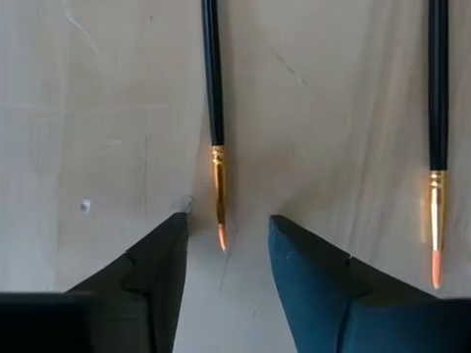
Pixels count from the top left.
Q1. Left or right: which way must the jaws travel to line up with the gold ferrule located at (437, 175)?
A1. Right.

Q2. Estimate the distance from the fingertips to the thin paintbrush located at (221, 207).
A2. 21 mm.

